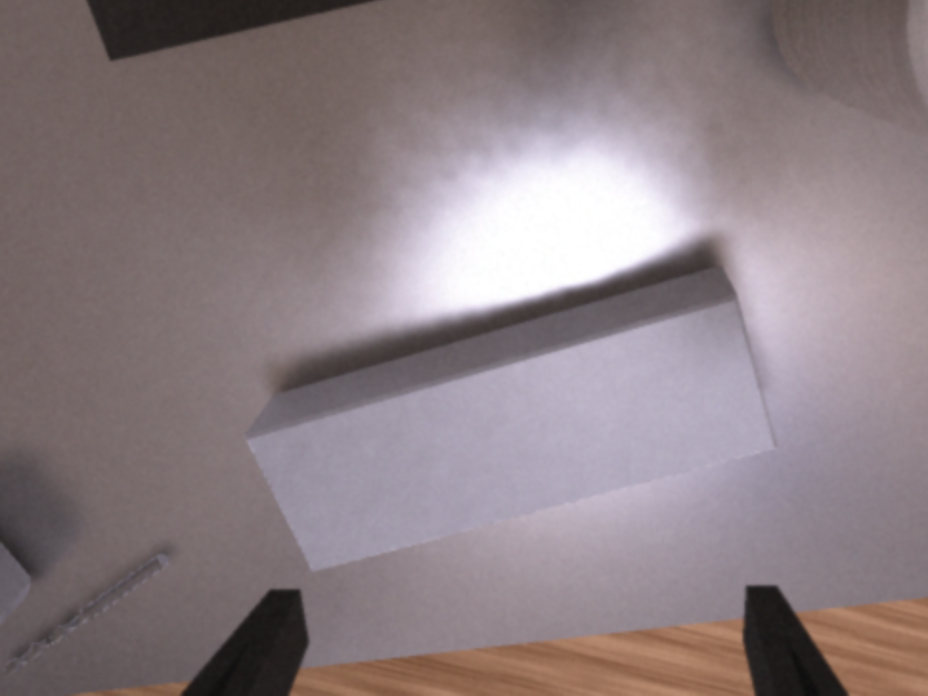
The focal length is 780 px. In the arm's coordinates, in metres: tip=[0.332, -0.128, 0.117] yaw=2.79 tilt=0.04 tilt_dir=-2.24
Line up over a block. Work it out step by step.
Block: pixel (515, 421)
Spot straight below the gripper: (540, 411)
Gap right in the image ≈ -0.005 m
Gap up in the image ≈ -0.003 m
Image right, in the arm's axes = (cos(yaw), sin(yaw)) = (cos(2.79), sin(2.79)) = (-0.939, 0.344)
Image up, in the arm's axes = (-sin(yaw), cos(yaw)) = (-0.344, -0.939)
Move = gap right × image right + gap up × image up = -0.005 × (-0.939, 0.344) + (-0.003) × (-0.344, -0.939) = (0.006, 0.001) m
Goal = tip + move = (0.332, -0.128) + (0.006, 0.001) = (0.338, -0.127) m
Length of the move = √(0.006² + 0.001²) = 0.006 m
Lined up before moving (within 0.02 m)? 0.006 < 0.02, so yes
